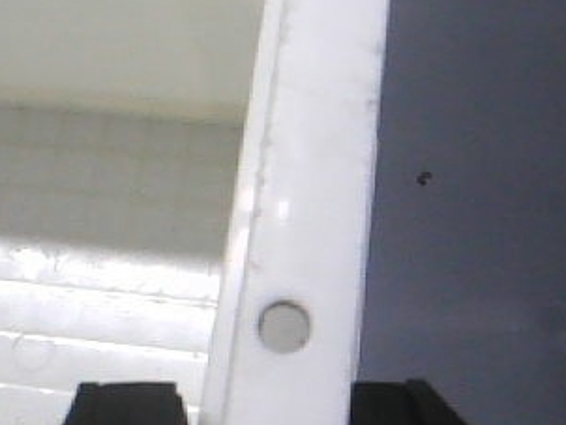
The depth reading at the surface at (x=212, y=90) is 32.9 cm.
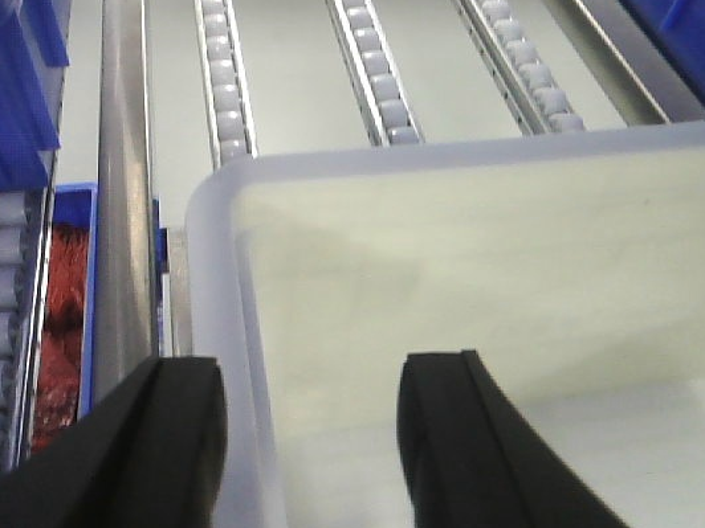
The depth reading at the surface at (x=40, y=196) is 49.4 cm.
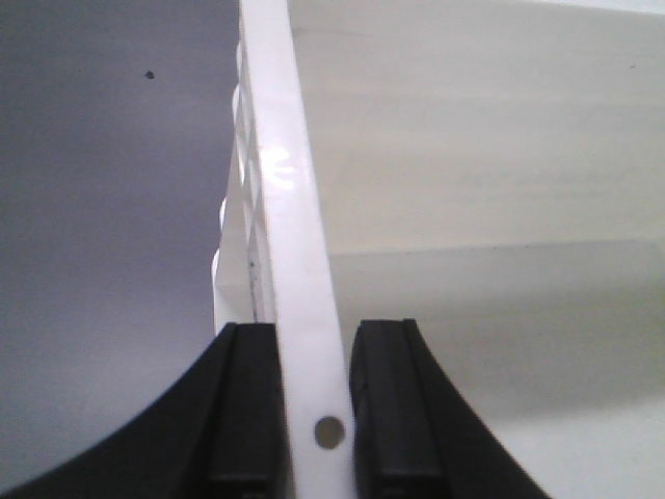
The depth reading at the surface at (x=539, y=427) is 37.8 cm.
